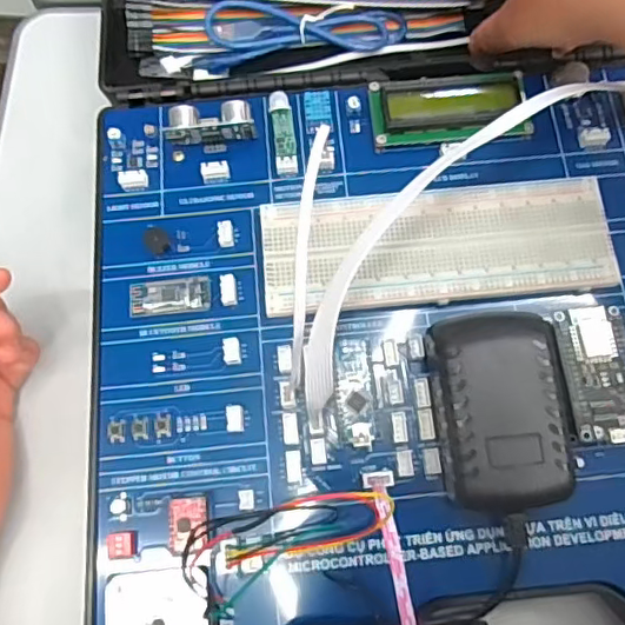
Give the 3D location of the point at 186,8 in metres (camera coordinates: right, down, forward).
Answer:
(-0.072, -0.174, 0.363)

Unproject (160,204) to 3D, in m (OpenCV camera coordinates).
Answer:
(-0.076, -0.055, 0.326)

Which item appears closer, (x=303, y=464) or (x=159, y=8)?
(x=303, y=464)

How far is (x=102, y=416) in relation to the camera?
11.92 inches

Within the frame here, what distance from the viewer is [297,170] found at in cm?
32.7

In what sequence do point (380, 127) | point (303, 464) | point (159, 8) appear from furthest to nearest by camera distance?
point (159, 8) > point (380, 127) > point (303, 464)

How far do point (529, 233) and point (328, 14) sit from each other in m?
0.171

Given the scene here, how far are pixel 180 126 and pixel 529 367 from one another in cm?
19.6

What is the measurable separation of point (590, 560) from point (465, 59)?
24.8 centimetres

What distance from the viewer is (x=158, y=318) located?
1.026 ft

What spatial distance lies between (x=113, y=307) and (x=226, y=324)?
5.5 cm

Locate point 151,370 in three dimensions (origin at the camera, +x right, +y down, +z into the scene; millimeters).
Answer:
(-75, 26, 310)

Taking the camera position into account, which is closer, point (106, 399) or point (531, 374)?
point (531, 374)

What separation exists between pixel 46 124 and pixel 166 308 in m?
0.156

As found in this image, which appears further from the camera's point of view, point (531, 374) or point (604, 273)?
point (604, 273)

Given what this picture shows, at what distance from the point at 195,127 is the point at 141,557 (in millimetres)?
197

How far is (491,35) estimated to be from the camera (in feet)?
1.041

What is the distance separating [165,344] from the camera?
31.2 cm

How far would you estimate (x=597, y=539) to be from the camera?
0.286 meters

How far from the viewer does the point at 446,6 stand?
36.7 centimetres

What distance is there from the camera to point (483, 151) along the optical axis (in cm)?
32.9

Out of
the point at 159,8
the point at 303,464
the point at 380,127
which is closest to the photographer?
the point at 303,464

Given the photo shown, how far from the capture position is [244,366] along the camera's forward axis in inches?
12.10
